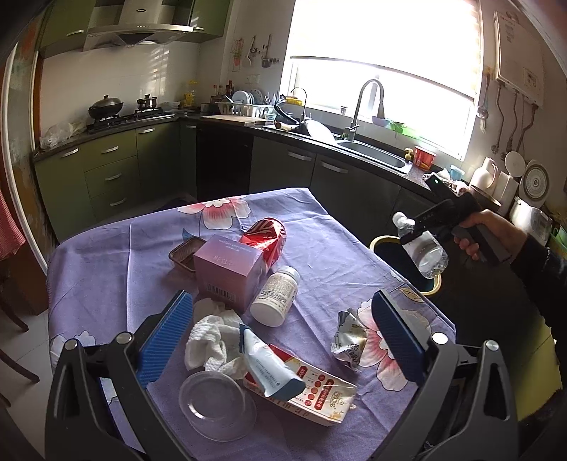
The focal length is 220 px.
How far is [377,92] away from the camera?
3.645 feet

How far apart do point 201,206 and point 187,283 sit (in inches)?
7.81

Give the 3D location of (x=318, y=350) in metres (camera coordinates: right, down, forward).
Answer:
(0.048, 0.154, 0.253)

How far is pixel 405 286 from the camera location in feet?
1.21

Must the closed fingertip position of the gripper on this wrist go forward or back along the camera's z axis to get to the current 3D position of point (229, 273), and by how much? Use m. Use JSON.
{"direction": "forward", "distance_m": 0.121}

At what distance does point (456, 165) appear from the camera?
36.97 inches

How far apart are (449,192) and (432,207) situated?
0.05 m

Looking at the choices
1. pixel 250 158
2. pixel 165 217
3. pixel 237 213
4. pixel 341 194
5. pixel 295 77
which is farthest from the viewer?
pixel 295 77

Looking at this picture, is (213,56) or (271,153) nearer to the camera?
(271,153)

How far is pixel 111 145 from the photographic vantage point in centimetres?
112.0

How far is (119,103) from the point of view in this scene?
1135mm

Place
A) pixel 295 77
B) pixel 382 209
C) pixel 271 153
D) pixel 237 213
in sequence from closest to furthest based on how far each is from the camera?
pixel 237 213 < pixel 382 209 < pixel 271 153 < pixel 295 77

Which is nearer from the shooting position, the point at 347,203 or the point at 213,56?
the point at 347,203

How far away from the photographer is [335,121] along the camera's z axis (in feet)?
4.37

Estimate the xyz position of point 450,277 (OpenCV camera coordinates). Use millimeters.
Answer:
(742, 197, 733)

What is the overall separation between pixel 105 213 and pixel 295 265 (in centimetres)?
168.6

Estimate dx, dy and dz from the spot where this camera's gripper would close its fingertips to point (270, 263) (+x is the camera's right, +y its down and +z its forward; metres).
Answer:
(-0.017, 0.012, 0.201)

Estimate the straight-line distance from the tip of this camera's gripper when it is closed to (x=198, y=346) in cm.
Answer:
13.4

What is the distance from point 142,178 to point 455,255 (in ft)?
6.78

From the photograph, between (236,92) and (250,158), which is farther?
(236,92)

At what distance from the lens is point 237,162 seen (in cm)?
126.7

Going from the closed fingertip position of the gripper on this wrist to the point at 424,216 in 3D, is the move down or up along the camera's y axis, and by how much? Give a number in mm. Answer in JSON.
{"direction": "up", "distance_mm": 62}

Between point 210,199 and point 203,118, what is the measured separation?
2.016 feet

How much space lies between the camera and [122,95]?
4.133ft

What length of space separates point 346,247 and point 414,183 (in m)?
0.51

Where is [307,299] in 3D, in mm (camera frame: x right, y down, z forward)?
(39, 103, 324)

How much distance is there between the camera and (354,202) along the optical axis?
0.92 metres
